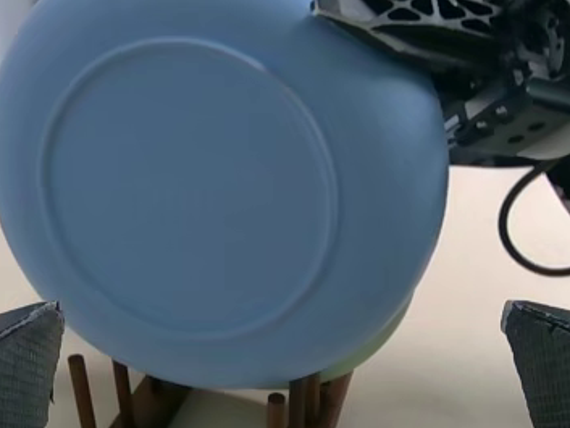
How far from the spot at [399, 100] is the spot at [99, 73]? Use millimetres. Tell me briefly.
About 102 mm, straight-line.
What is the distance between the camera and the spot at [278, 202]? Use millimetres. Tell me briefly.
Estimated at 219 mm.
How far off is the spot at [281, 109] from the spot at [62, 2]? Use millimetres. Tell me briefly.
Estimated: 85 mm.
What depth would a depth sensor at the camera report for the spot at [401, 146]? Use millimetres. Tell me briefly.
Roughly 217 mm from the viewpoint.
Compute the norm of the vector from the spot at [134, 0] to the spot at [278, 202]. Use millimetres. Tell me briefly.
approx 82 mm
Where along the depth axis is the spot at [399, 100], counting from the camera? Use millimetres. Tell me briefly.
Depth: 219 mm.
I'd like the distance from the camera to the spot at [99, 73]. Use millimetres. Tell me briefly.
I'd estimate 216 mm.
